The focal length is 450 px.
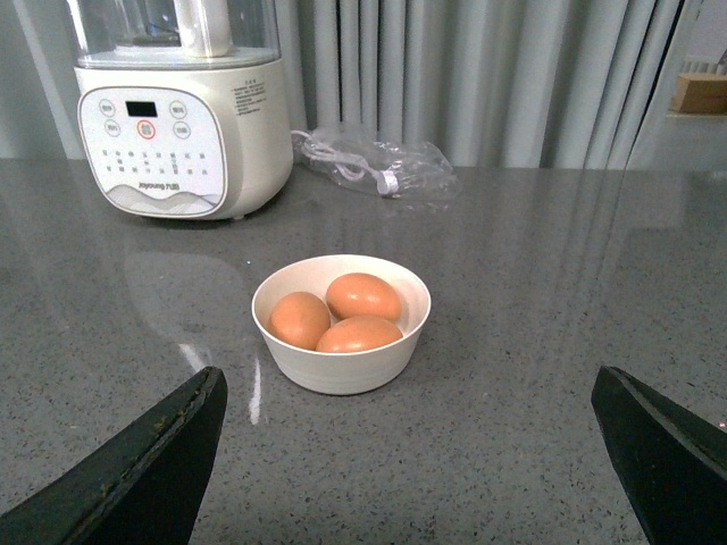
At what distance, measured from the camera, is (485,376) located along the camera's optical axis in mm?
306

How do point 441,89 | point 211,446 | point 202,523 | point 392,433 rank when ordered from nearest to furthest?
point 211,446
point 202,523
point 392,433
point 441,89

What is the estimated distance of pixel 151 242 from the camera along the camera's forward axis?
0.480m

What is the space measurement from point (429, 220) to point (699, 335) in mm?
282

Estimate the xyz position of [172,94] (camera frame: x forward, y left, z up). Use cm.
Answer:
(42.1, 18.1, 17.2)

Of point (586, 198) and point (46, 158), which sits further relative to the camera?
point (46, 158)

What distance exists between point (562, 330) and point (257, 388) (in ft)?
0.762

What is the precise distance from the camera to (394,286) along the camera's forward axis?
1.112 ft

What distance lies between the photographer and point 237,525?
8.57 inches

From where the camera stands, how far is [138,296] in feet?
1.282

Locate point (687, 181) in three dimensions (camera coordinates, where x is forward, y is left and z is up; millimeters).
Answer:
(647, -467, 140)

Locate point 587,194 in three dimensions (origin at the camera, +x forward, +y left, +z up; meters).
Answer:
(0.604, -0.300, 0.112)

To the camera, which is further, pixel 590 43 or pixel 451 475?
pixel 590 43

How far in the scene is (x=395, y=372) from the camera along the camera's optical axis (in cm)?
29.3

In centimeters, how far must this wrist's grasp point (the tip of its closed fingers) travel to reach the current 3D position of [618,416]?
4.5

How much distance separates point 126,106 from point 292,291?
265 millimetres

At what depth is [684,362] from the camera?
317 millimetres

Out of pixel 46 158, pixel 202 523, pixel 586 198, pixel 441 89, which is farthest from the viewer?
pixel 46 158

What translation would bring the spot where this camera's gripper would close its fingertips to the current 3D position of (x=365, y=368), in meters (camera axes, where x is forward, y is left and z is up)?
(0.168, 0.007, -0.031)

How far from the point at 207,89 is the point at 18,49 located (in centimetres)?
48.8

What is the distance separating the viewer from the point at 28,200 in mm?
588

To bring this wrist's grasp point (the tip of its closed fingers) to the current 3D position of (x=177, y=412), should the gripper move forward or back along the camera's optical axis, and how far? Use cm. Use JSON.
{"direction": "back", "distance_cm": 1.9}

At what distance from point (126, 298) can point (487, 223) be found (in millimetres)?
383

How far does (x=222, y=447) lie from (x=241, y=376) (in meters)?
0.058

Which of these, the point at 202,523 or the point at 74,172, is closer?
the point at 202,523

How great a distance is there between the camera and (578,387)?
296mm

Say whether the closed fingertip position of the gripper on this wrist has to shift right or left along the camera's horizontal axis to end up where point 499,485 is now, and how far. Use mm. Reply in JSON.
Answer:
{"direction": "right", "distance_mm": 63}
